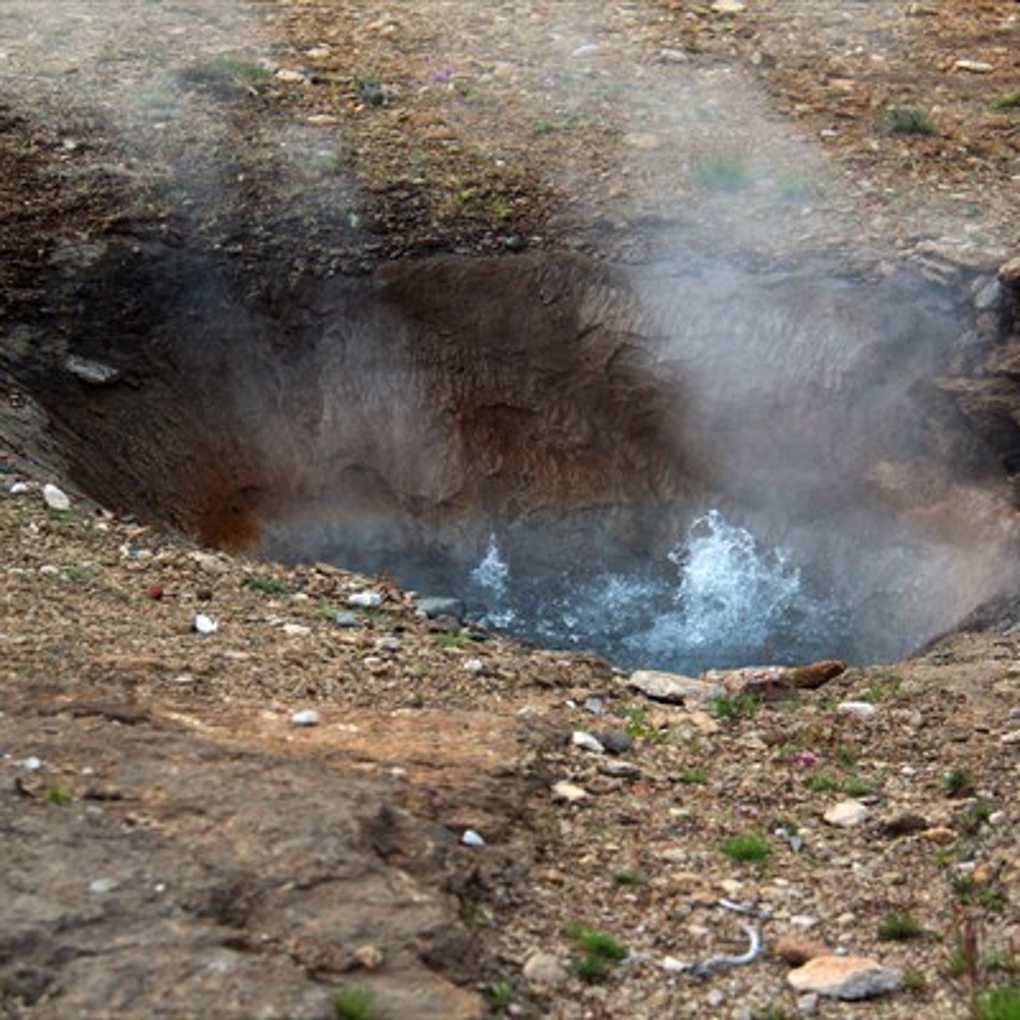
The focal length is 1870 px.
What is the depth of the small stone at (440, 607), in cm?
725.2
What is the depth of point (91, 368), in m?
8.148
